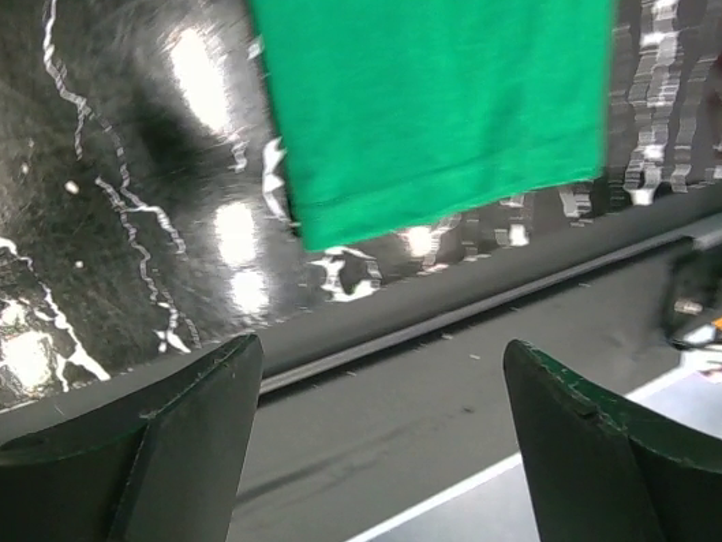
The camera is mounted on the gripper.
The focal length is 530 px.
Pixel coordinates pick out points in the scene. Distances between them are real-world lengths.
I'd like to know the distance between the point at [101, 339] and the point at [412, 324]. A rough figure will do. 0.15 m.
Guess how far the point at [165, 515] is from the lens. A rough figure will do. 0.09 m.
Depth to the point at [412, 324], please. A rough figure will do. 0.30 m.
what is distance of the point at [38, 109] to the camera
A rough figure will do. 0.19 m.
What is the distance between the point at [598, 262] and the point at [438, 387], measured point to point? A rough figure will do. 0.14 m.
